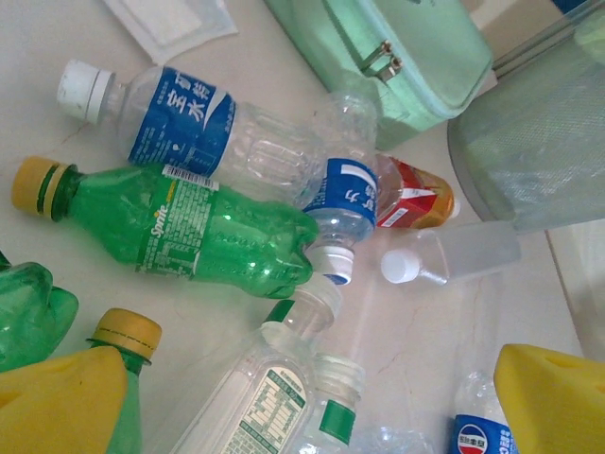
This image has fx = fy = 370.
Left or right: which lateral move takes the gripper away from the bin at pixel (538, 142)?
Left.
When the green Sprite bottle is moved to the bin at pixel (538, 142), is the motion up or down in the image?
Up.
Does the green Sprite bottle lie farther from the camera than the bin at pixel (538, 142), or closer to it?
Closer.
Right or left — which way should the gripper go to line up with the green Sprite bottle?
Left.
